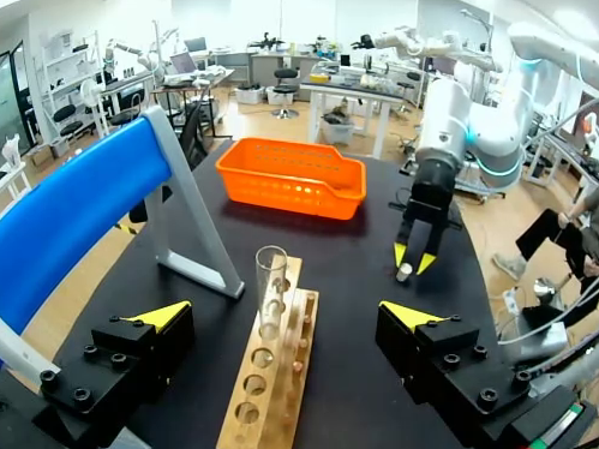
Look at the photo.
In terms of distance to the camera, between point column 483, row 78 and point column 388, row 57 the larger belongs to point column 388, row 57.
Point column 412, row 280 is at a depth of 0.40 m.
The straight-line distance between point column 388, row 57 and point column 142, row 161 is 4.46 m.
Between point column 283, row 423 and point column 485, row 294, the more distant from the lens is point column 485, row 294.
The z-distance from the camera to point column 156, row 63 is 2.01 m.
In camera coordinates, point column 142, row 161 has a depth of 0.19 m.
